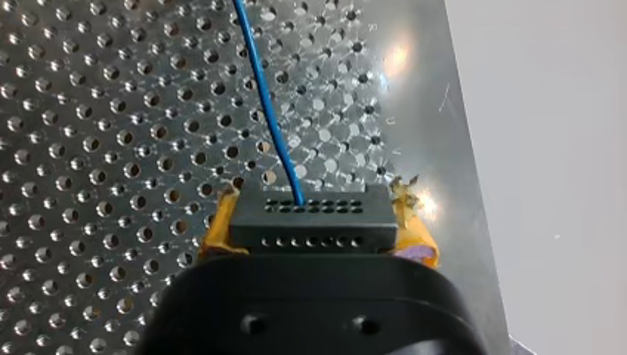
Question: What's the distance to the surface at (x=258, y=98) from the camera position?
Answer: The surface at (x=258, y=98) has a depth from the camera of 11.0 inches.

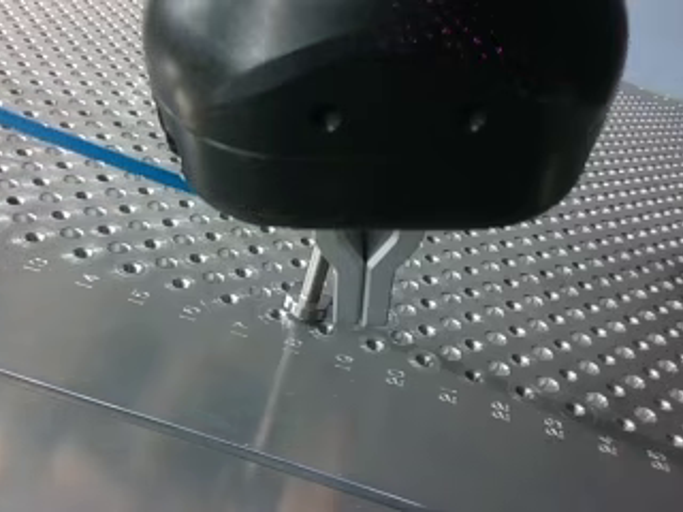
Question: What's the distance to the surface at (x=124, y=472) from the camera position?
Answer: The surface at (x=124, y=472) has a depth from the camera of 6.9 inches.

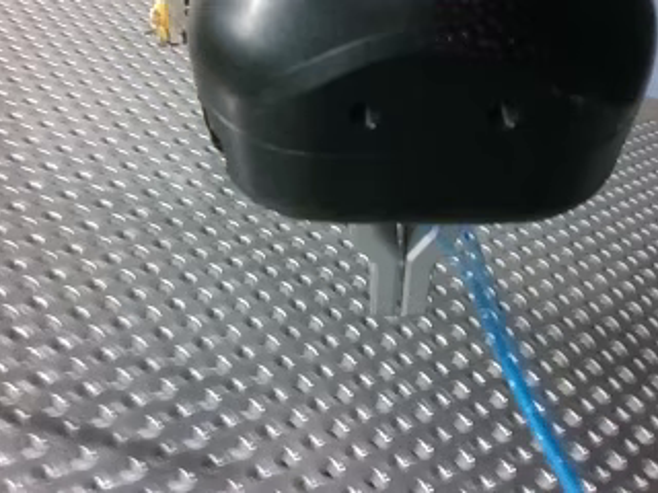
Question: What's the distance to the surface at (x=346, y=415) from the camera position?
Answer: The surface at (x=346, y=415) has a depth from the camera of 11.6 inches.

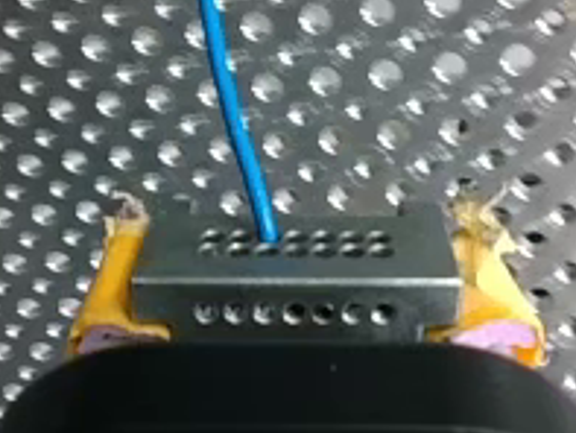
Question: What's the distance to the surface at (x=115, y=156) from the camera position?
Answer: The surface at (x=115, y=156) has a depth from the camera of 13.5 inches.

